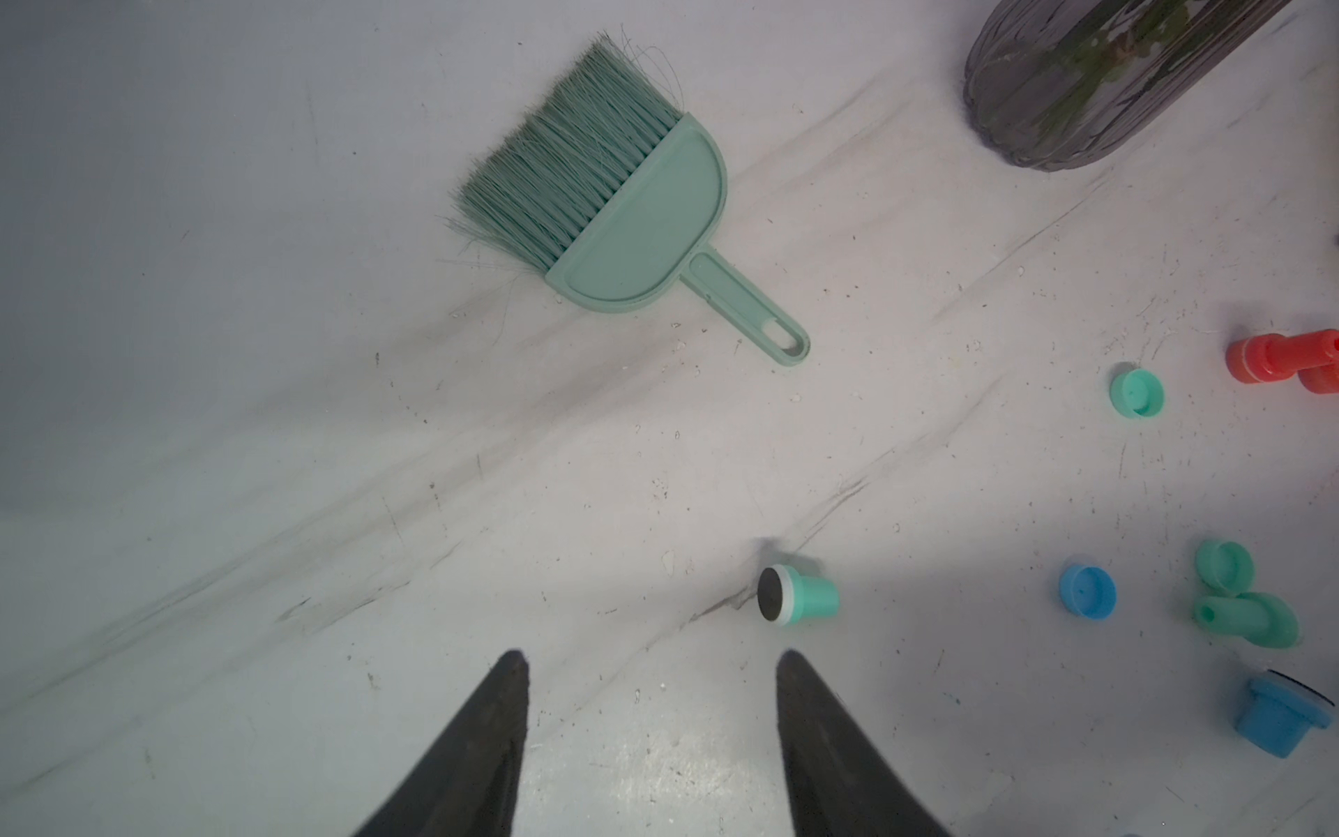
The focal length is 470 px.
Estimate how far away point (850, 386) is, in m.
0.26
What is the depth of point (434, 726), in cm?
22.2
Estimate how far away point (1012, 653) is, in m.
0.25
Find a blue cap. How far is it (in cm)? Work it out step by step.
Pixel: (1085, 582)
Edges: (1059, 592), (1116, 592)
Span in pixels = 1116 - 1059 = 57 px
Actual span ~ 3.1 cm
Distance = focal length * actual span / span in pixels = 470 * 3.1 / 57 = 25.6 cm
